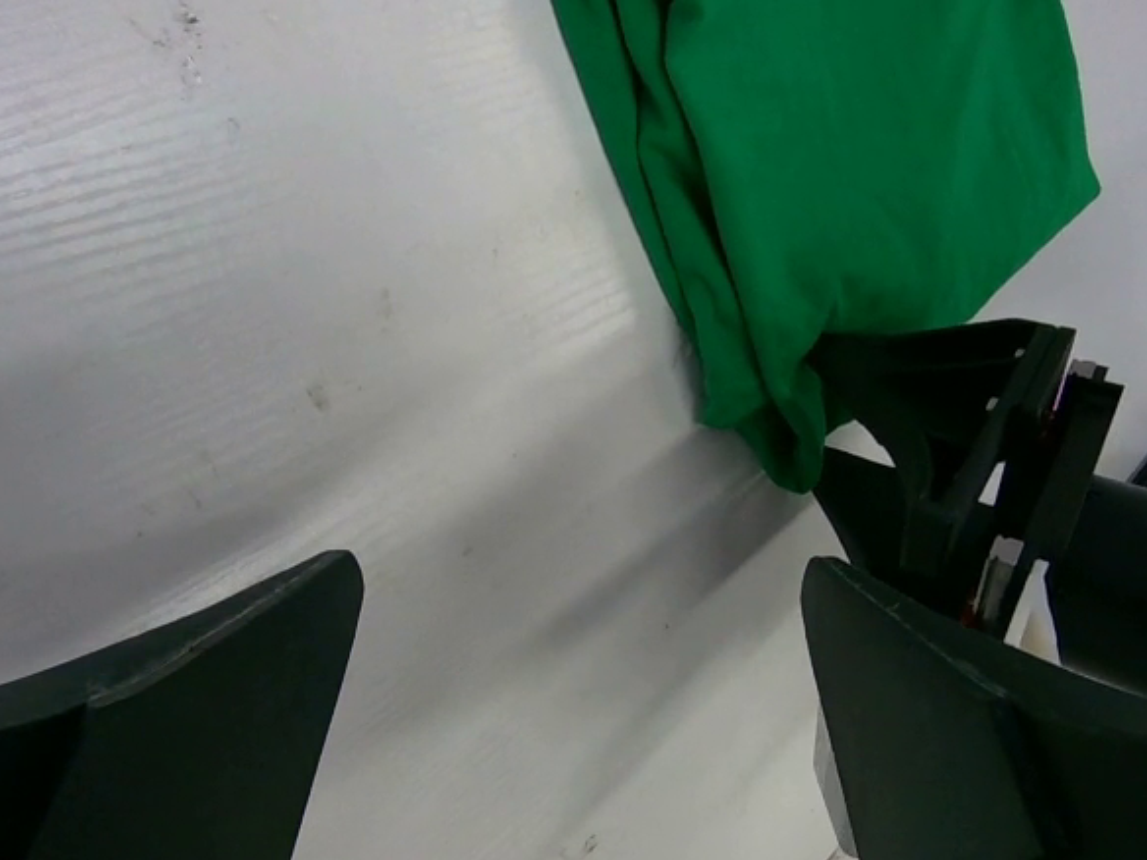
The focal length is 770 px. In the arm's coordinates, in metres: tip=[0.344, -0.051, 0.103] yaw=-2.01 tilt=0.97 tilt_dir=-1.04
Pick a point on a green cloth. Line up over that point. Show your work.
Green cloth: at (837, 165)
Spot straight below the gripper: (399, 512)
Gap right in the image ≈ 0.160 m
Gap up in the image ≈ 0.114 m
Image right, in the arm's axes = (cos(yaw), sin(yaw)) = (cos(-2.01), sin(-2.01)) = (-0.425, -0.905)
Image up, in the arm's axes = (-sin(yaw), cos(yaw)) = (0.905, -0.425)
Move = gap right × image right + gap up × image up = 0.160 × (-0.425, -0.905) + 0.114 × (0.905, -0.425) = (0.035, -0.193) m
New position = tip + move = (0.344, -0.051) + (0.035, -0.193) = (0.379, -0.244) m
Length of the move = √(0.035² + (-0.193)²) = 0.196 m
Lined up before moving (within 0.02 m)? 0.196 ≥ 0.02, so no
